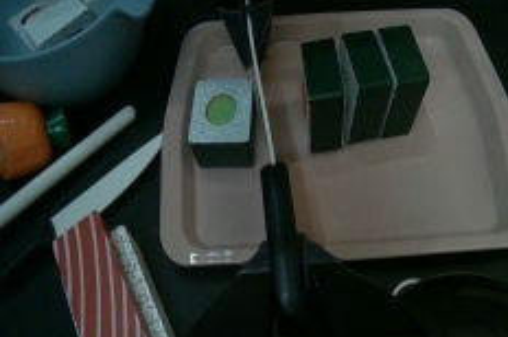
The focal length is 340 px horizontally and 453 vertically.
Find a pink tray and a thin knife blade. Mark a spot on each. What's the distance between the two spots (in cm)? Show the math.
Pink tray: at (460, 180), depth ≈ 21.8 cm
Thin knife blade: at (110, 187), depth ≈ 22.0 cm
Gap across the image ≈ 22.5 cm
Depth gap = 22.0 − 21.8 = 0.2 cm
Distance = √(gap across the image² + depth gap²) = √(22.5² + 0.2²) = 22.5 cm
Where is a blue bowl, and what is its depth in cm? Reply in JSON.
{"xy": [84, 66], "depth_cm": 21.7}
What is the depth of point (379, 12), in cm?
26.8
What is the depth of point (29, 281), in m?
0.202
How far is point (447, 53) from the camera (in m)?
0.260
